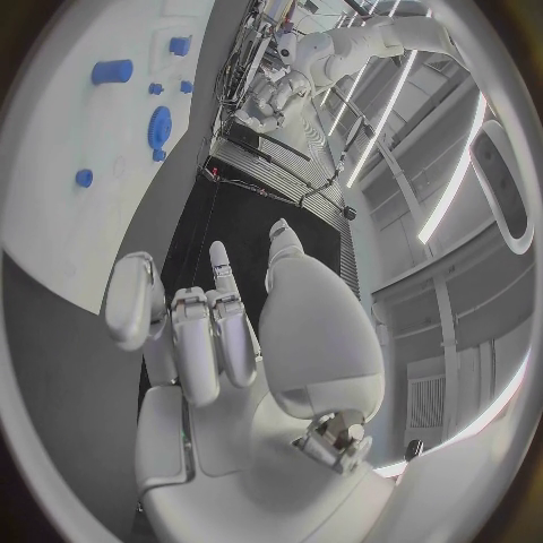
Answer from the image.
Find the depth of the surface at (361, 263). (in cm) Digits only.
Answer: 197.0
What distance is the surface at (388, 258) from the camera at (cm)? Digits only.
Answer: 221.5
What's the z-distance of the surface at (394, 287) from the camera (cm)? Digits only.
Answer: 176.0
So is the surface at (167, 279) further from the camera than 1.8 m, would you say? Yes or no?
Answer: no
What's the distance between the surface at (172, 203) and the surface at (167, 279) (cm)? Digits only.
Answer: 45.3
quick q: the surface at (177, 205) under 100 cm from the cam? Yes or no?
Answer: yes
